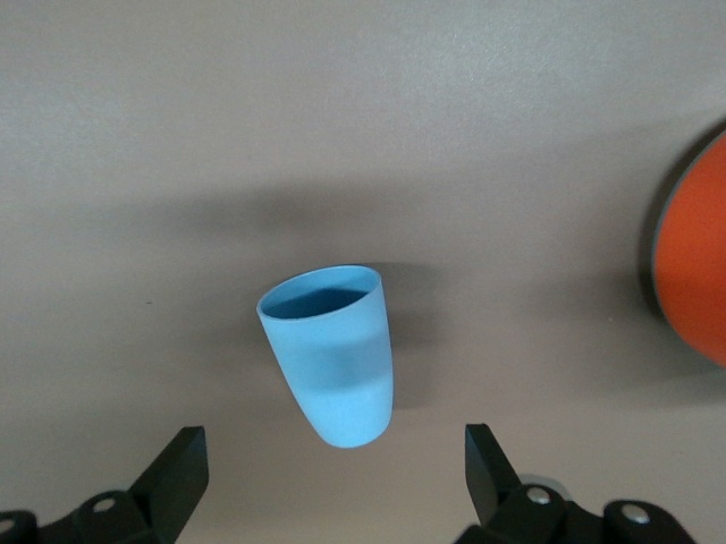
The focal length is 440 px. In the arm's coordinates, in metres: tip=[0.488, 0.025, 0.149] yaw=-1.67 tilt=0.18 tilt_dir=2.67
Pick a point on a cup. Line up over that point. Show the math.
Cup: pixel (323, 320)
Where the gripper would land: (357, 325)
Error right in the image ≈ -0.019 m
Error up in the image ≈ 0.006 m
Image right, in the arm's axes = (cos(yaw), sin(yaw)) = (cos(-1.67), sin(-1.67)) = (-0.099, -0.995)
Image up, in the arm's axes = (-sin(yaw), cos(yaw)) = (0.995, -0.099)
Move = error right · image right + error up · image up = -0.019 · (-0.099, -0.995) + 0.006 · (0.995, -0.099) = (0.008, 0.018) m
New position = tip + move = (0.488, 0.025) + (0.008, 0.018) = (0.496, 0.043) m
Distance to move = √(0.008² + 0.018²) = 0.01970 m
Lined up before the move (within 0.02 m)? 0.01970 < 0.02, so yes
